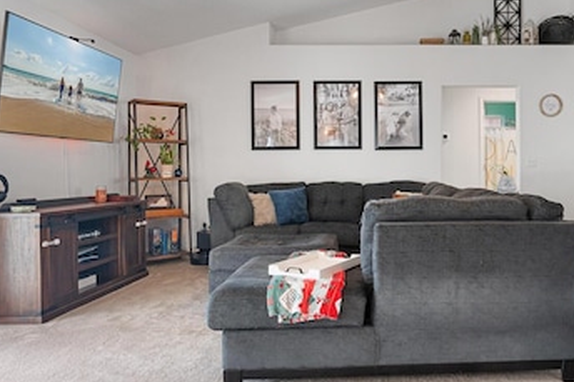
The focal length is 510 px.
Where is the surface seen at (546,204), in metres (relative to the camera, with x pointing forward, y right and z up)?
(2.33, 1.29, -0.07)

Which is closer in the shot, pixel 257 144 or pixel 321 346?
pixel 321 346

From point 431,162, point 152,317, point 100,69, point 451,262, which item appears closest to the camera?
point 451,262

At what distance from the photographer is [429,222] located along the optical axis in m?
2.33

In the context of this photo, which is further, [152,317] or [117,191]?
[117,191]

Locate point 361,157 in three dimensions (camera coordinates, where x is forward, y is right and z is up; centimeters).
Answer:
(618, 94, 41)

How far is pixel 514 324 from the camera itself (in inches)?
88.9

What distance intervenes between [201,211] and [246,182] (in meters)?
0.65

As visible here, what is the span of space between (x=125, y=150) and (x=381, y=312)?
15.2ft

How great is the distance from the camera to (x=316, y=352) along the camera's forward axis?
92.6 inches

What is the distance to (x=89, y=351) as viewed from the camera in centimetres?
313

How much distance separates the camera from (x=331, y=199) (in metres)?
5.77

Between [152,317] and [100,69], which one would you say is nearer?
[152,317]

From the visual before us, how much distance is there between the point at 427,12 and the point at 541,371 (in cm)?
515

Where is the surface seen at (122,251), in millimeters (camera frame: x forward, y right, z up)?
(4887, -1426, -533)

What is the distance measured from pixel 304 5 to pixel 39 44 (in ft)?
9.17

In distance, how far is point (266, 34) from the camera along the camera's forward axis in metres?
6.26

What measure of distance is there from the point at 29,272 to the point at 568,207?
18.6ft

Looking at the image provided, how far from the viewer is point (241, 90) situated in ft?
20.8

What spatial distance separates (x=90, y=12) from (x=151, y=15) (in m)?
0.54

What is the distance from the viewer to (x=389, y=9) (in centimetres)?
639

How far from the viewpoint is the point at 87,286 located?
436 centimetres

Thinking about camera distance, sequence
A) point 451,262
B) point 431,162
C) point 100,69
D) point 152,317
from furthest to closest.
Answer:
1. point 431,162
2. point 100,69
3. point 152,317
4. point 451,262
